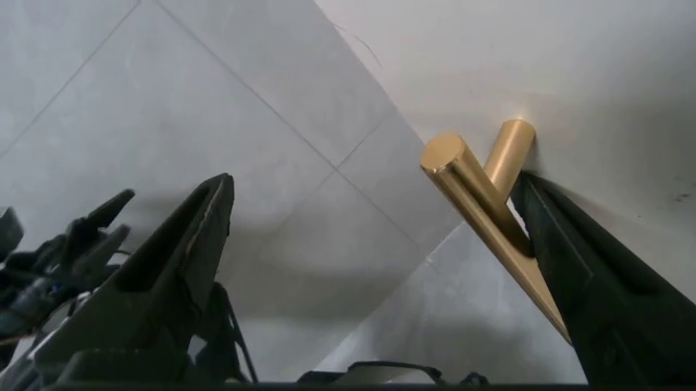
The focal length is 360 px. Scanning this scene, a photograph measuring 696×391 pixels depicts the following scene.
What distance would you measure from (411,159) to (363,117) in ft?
0.47

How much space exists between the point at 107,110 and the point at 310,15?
0.34 metres

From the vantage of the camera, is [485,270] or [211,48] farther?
[485,270]

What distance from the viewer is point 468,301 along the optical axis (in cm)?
81.5

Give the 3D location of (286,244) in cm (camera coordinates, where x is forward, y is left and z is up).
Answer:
(73.9, 12.4, -10.2)

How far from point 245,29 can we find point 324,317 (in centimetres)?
66.0

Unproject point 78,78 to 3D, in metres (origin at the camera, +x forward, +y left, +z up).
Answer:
(0.506, 0.380, 0.166)

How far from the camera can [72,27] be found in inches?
19.14

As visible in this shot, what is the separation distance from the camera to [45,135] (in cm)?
52.9

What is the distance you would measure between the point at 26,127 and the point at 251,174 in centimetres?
32.6

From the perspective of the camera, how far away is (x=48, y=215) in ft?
1.89

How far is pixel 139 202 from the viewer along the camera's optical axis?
605mm

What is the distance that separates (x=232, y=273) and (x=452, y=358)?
502 millimetres

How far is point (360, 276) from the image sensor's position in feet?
2.81

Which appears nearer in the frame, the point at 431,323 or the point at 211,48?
the point at 211,48

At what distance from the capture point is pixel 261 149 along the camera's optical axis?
62.4 cm

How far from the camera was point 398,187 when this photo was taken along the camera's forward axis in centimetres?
75.5

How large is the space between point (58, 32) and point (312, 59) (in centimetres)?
34.9

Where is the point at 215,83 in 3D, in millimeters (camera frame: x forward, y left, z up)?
(554, 202, 174)

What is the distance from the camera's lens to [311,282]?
32.02 inches

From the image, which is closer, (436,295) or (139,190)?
(139,190)
